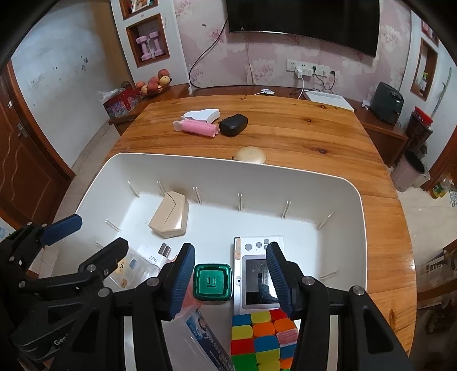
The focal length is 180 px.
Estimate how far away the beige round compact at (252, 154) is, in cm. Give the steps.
Actual size: about 4.9 cm
Edge pixels: (236, 152), (266, 157)
Size in pixels = sqrt((266 - 236)^2 + (157 - 152)^2) = 30 px
Distance = focal length * actual size / size in pixels = 180 * 4.9 / 30 = 29.4 cm
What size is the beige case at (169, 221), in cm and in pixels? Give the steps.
Actual size: about 6.2 cm
Edge pixels: (162, 237), (184, 195)
Size in pixels = sqrt((184 - 162)^2 + (237 - 195)^2) = 47 px
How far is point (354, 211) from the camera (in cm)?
14.1
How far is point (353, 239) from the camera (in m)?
0.133
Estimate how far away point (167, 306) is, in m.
0.063
